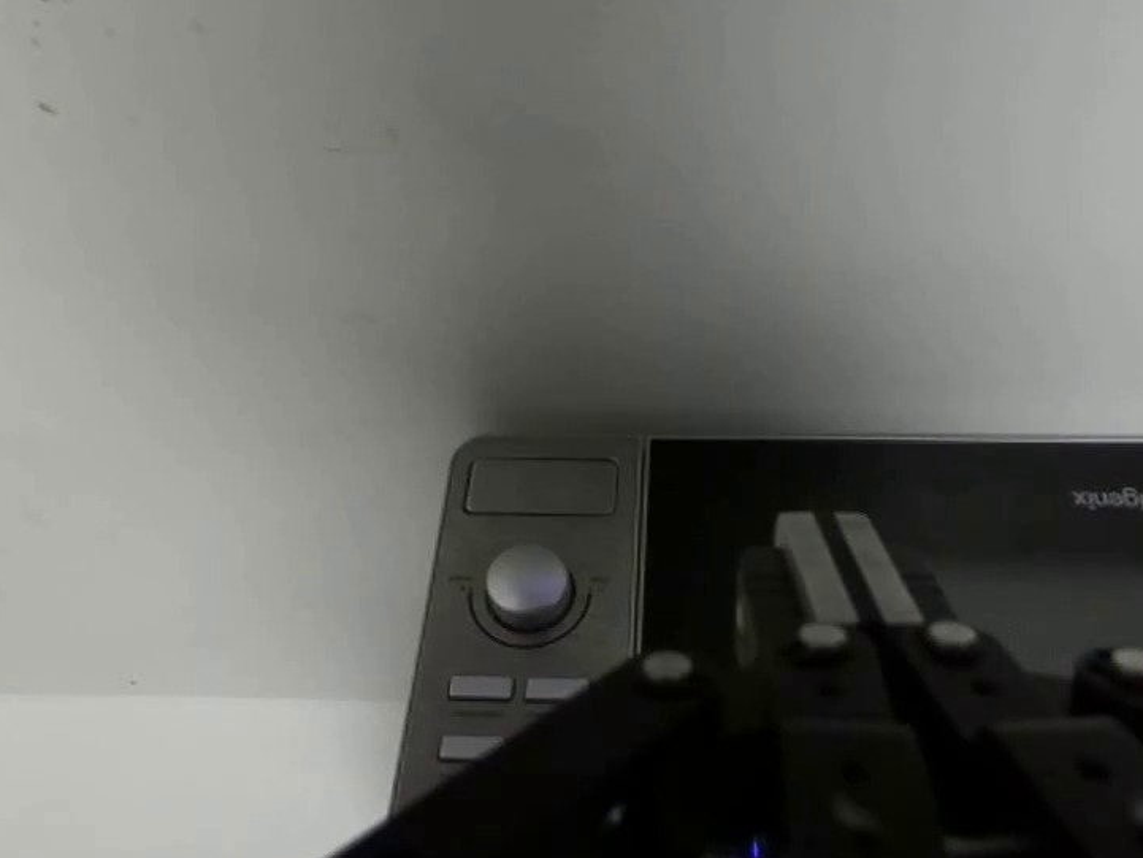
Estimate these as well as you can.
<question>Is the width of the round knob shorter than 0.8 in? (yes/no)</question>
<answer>No</answer>
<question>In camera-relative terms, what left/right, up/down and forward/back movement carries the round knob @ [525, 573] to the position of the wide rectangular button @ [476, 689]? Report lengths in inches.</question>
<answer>Left: 0.6 in, down: 1.5 in, back: 0.5 in</answer>
